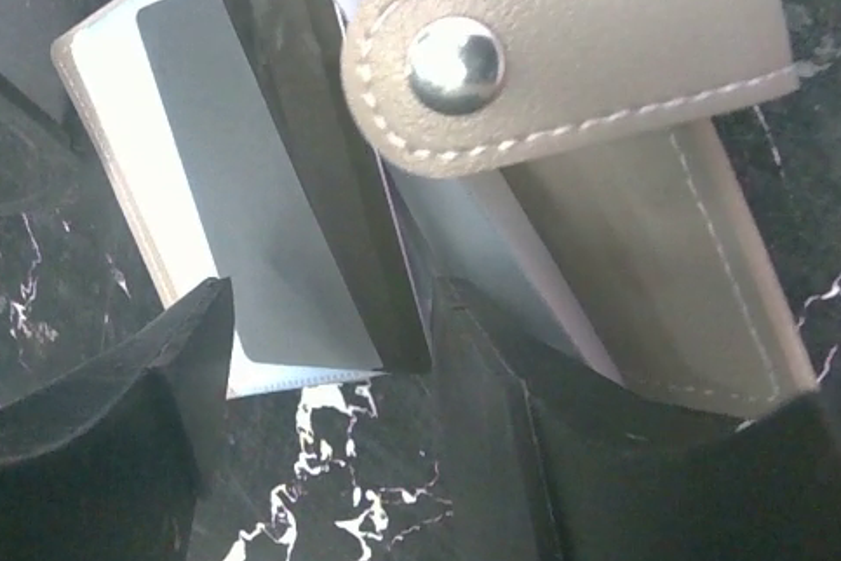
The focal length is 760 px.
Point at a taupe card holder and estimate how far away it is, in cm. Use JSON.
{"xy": [568, 25], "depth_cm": 8.5}
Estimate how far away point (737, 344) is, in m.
0.124
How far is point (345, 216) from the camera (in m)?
0.150
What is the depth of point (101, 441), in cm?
7.2
